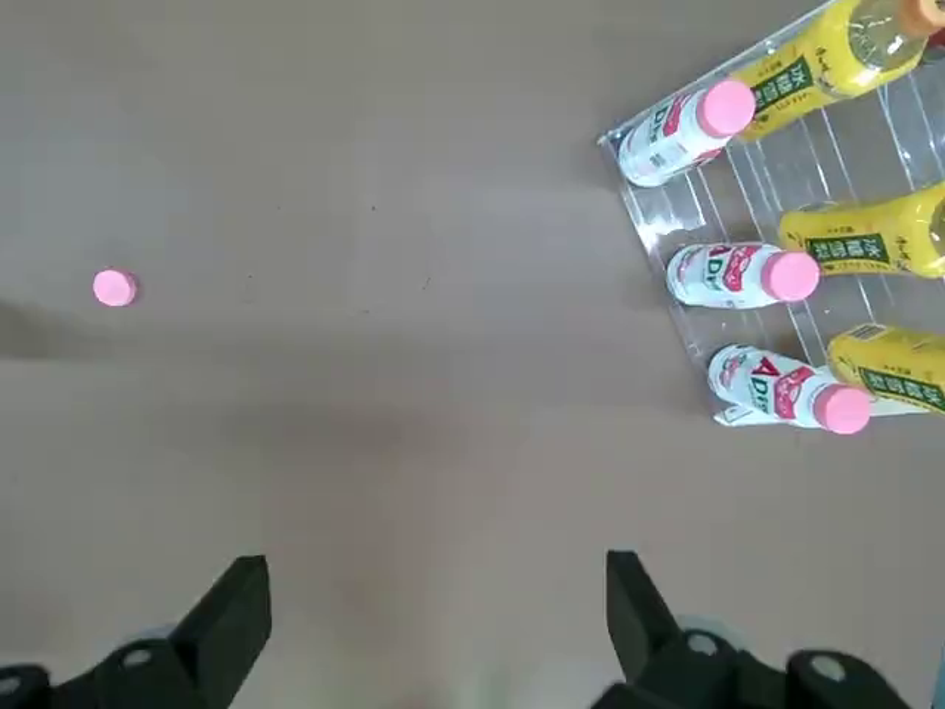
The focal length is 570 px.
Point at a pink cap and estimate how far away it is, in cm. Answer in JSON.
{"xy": [727, 107], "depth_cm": 42.4}
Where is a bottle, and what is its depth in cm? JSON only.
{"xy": [687, 132], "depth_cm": 45.3}
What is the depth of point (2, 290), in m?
0.617
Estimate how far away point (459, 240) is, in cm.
62.3
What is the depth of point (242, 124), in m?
0.599
